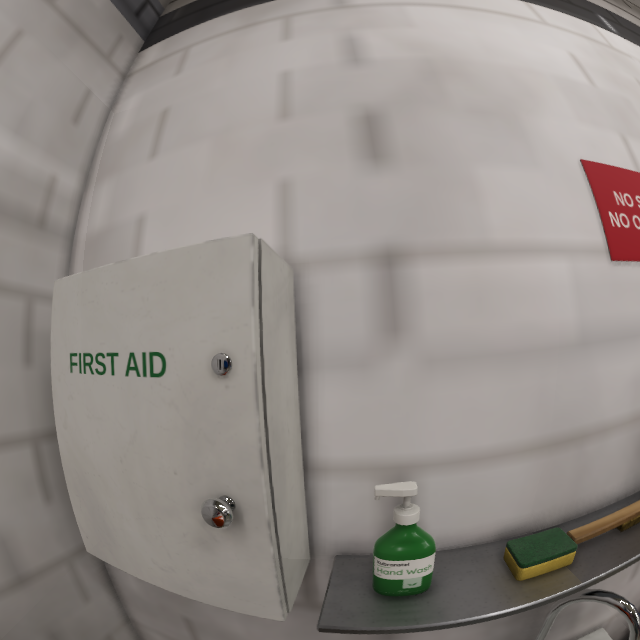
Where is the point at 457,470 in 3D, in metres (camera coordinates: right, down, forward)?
(0.194, 0.213, 0.364)

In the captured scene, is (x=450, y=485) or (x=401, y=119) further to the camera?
(x=401, y=119)

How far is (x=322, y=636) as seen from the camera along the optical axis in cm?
35.8

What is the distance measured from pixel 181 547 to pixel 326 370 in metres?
0.306

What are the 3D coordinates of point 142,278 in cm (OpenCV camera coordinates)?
(-20.4, -4.8, 30.7)

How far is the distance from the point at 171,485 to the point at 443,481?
355mm

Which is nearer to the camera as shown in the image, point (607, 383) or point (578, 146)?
point (607, 383)

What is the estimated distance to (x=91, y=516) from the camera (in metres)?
0.297

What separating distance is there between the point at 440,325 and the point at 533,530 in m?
0.388

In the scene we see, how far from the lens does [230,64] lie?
517 millimetres

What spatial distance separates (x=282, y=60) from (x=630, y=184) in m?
0.777

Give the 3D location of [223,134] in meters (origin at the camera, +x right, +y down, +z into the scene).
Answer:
(-0.184, -0.354, 0.488)

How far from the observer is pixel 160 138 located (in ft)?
1.709

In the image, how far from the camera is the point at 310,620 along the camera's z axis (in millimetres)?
367

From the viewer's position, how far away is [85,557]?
0.409 m

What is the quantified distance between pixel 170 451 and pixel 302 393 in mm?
195

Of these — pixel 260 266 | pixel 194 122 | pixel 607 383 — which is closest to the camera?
pixel 260 266

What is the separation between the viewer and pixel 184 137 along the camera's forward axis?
0.507m

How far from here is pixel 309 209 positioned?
1.441ft

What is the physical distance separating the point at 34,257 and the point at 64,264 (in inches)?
3.48

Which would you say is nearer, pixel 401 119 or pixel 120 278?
pixel 120 278

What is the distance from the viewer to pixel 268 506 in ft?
0.855

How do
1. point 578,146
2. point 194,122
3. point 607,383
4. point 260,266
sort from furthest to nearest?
point 194,122, point 578,146, point 607,383, point 260,266
